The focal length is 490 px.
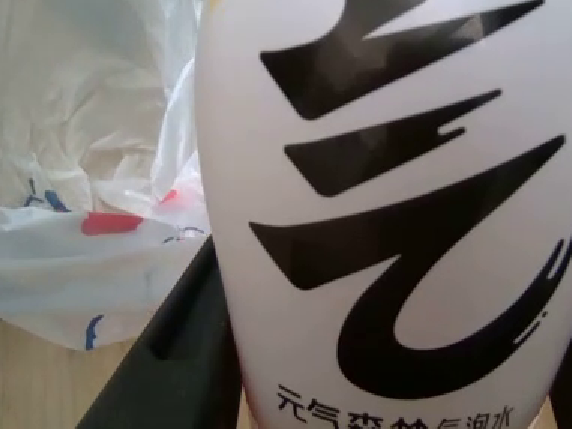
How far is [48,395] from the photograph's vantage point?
20.0 cm

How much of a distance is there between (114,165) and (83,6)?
0.099 metres

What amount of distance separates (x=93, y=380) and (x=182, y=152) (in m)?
0.135

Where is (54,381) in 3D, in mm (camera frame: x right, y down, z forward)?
(-91, 67, 206)

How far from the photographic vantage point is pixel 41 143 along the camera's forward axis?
12.09 inches

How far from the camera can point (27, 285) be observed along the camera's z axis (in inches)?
6.36

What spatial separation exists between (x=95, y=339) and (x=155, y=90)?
0.605 feet

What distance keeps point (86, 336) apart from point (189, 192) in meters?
0.090

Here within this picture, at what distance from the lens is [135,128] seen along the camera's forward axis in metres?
0.363

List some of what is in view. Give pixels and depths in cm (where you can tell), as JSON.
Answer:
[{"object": "bag", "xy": [9, 156], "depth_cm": 27.8}, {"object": "bottle", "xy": [422, 218]}]

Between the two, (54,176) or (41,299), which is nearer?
(41,299)

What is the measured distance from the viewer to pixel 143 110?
1.173 ft

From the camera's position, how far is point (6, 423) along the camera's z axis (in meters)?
0.180

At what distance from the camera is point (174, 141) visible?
0.301 meters

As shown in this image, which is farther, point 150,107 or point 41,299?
point 150,107

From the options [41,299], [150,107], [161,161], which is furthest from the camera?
[150,107]

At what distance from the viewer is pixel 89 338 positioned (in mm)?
222

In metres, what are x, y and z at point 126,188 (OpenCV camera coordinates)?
(-0.102, -0.017, 0.336)
